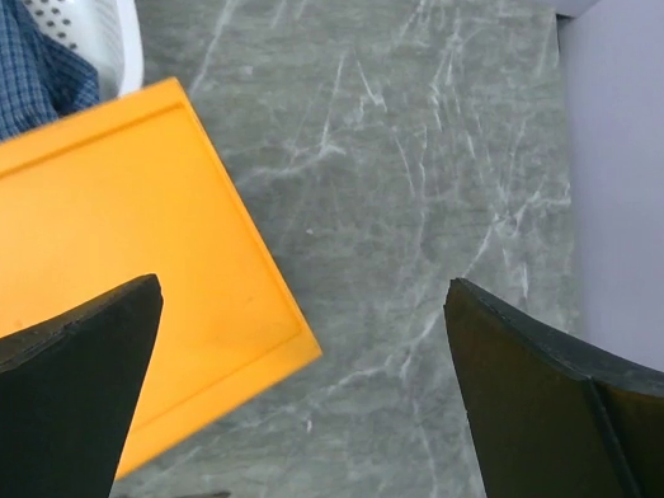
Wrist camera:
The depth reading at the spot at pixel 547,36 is 52.1 cm.
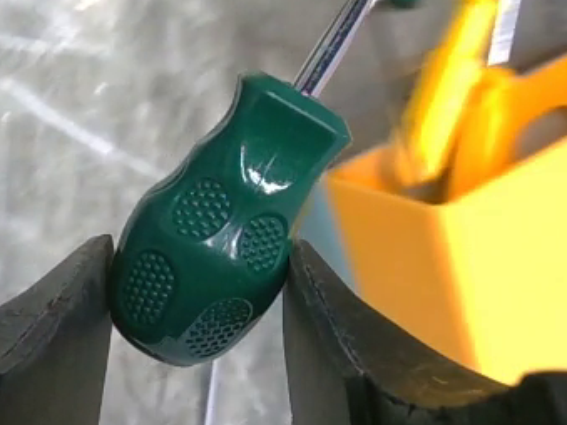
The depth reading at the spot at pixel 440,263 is 21.9 cm.
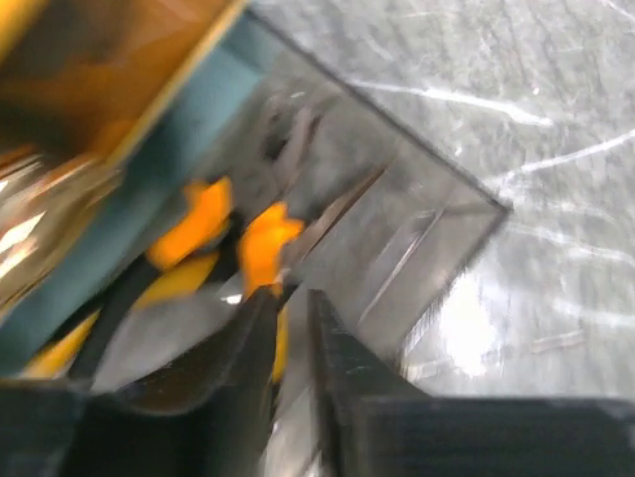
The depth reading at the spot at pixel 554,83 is 22.6 cm.
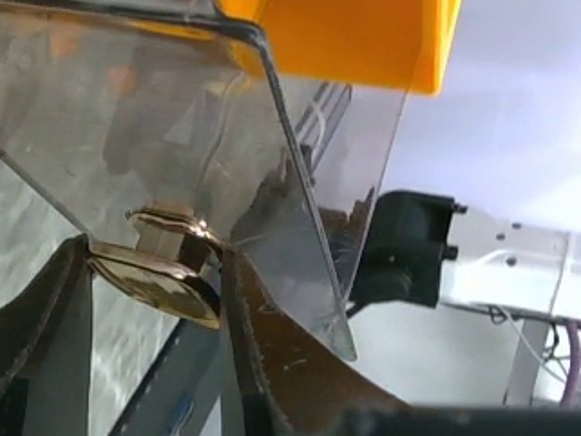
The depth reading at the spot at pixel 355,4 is 25.5 cm.
